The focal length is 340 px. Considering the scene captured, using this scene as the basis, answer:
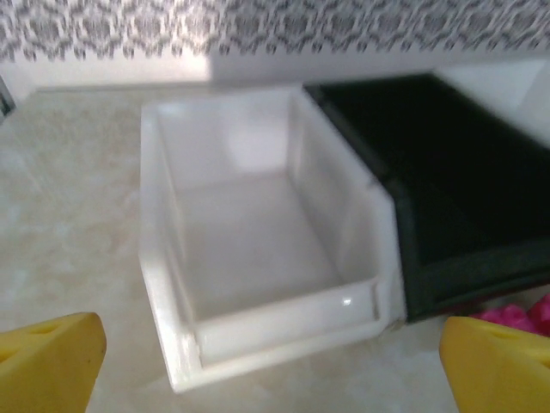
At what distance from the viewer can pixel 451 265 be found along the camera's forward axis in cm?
18.1

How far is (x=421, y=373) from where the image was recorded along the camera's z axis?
0.18 m

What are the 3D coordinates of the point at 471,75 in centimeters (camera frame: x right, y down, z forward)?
(17.6, -11.7, 29.2)

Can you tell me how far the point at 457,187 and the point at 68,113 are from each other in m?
0.42

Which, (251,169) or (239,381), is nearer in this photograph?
(239,381)

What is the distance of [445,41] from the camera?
441mm

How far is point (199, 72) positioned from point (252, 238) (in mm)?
289

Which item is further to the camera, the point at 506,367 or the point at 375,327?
the point at 375,327

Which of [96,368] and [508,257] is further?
[508,257]

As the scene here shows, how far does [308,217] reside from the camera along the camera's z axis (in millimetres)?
266

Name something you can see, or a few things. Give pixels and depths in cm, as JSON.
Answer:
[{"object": "black tray", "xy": [463, 274], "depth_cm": 18.3}]

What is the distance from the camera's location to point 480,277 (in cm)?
18.6

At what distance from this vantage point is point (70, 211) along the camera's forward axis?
0.28 m

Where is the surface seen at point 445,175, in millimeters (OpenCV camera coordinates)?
(148, -28, 282)

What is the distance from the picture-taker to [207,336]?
0.511 feet

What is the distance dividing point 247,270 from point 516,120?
212mm

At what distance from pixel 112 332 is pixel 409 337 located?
0.18 m

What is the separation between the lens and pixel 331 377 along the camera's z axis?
183 mm
